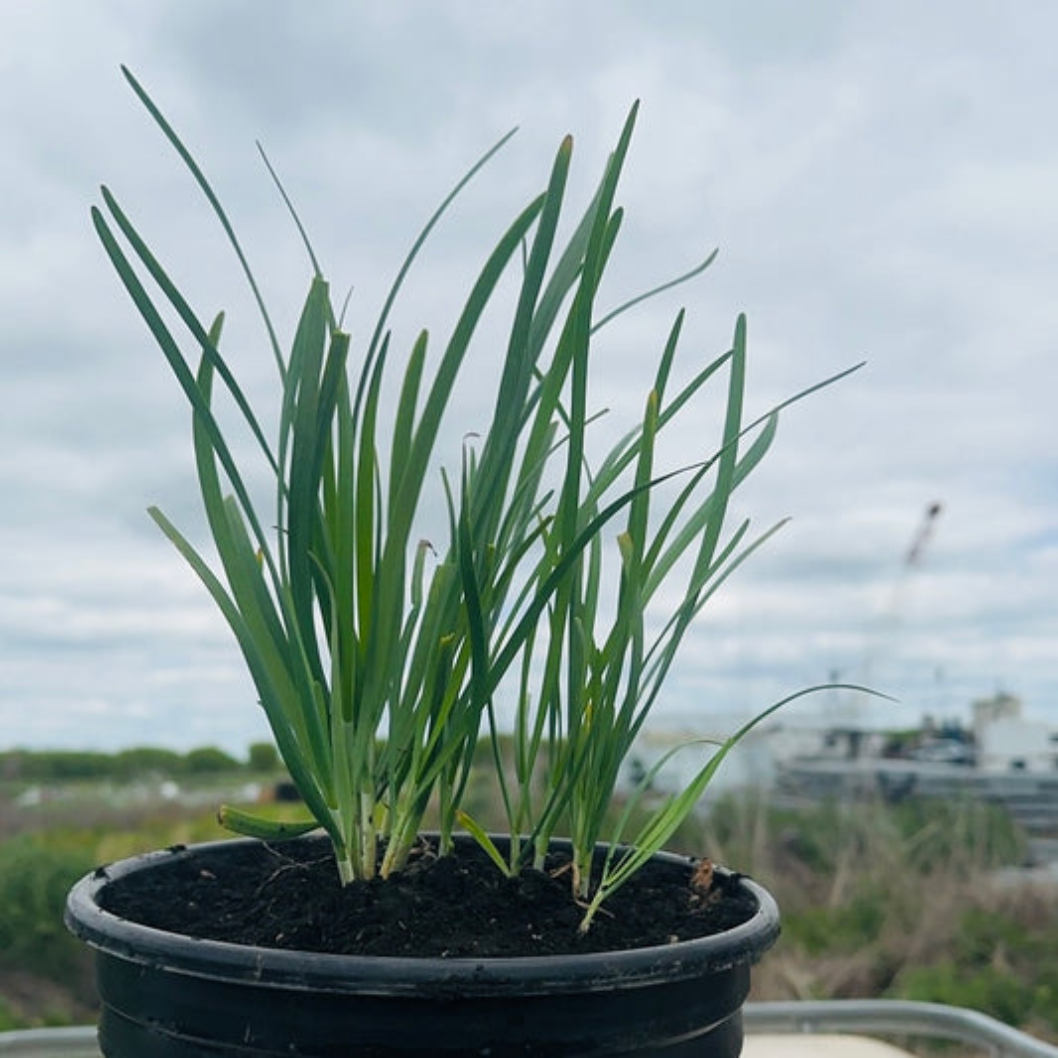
The distance between the lens and the pot rim is 57.0cm.
The distance between the lens and the surface at x=586, y=798 is 68.8cm.
The distance between the lens and the surface at x=519, y=356 is 63.6cm.
The distance between the lens and the surface at x=374, y=652 is 64.6cm.
The distance between the lens and the surface at x=348, y=800 is 65.4cm.
The real-world distance between the pot rim at x=403, y=969 and the surface at x=374, y=652 is approximately 11.9cm.
